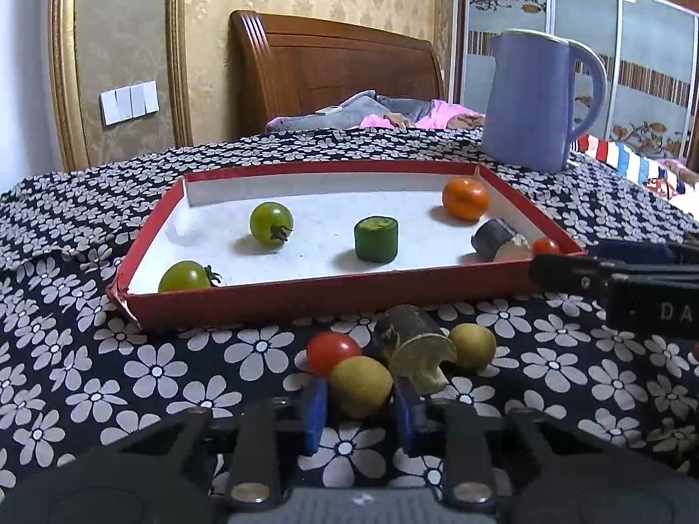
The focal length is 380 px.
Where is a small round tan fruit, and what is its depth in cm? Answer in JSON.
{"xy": [474, 343], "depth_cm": 18.6}
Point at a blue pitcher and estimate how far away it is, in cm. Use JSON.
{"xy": [530, 130], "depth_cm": 51.2}
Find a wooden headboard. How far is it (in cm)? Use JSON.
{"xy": [291, 65], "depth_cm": 116.4}
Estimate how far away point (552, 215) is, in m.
0.370
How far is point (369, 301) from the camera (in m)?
0.223
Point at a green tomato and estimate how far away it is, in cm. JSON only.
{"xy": [271, 219], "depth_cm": 27.6}
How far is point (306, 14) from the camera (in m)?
1.243
